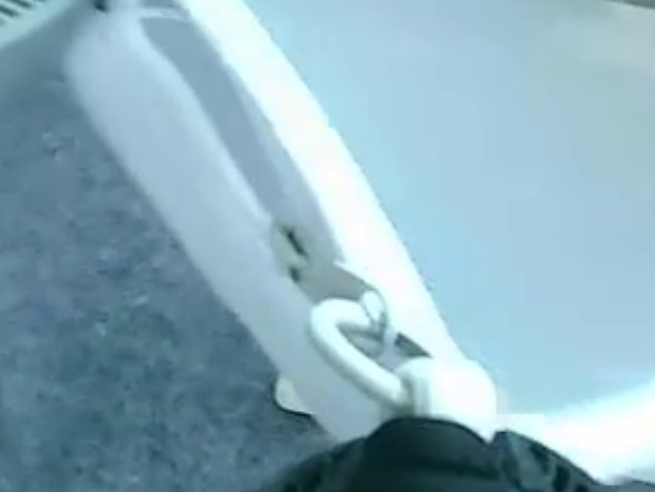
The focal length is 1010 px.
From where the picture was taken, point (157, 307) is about 27.5 centimetres away.
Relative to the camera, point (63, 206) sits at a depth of 28.9 centimetres.
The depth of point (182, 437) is 25.7 centimetres.
